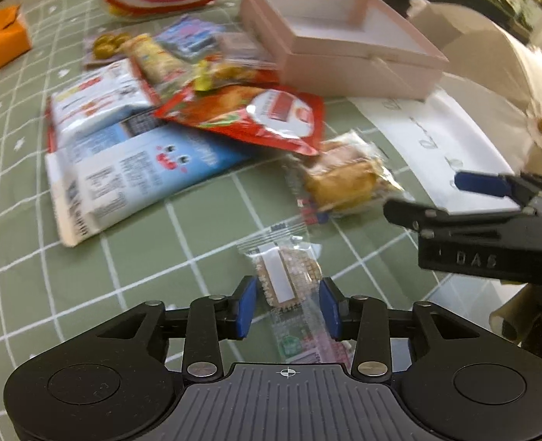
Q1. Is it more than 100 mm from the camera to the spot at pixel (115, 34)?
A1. Yes

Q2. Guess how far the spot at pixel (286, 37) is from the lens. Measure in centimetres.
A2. I'd say 21.4 cm.

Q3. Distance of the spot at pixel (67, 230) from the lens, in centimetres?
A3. The depth is 15.3 cm.

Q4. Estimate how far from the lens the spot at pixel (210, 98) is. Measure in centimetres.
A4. Estimated at 21.5 cm.

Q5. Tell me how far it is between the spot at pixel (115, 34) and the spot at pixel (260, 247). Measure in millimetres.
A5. My estimate is 345 mm.

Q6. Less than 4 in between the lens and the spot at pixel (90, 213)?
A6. No

